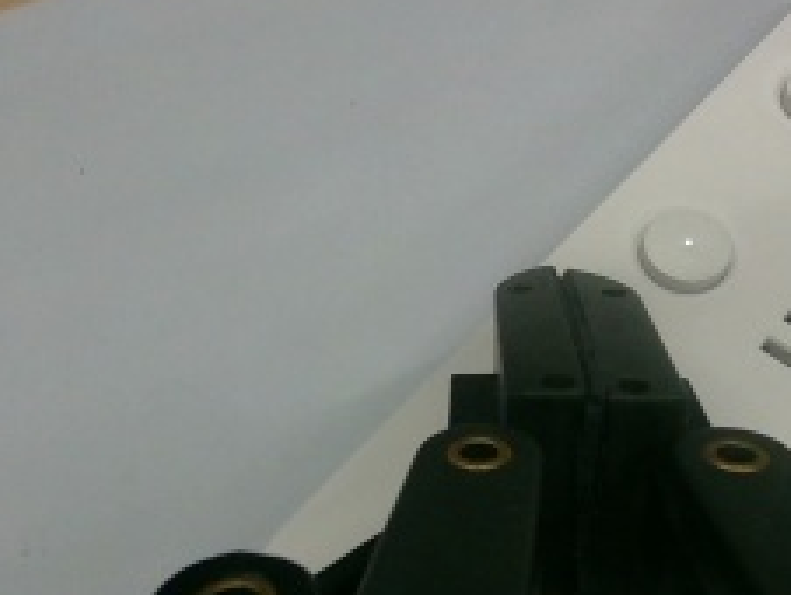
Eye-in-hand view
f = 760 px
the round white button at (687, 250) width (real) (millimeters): 14
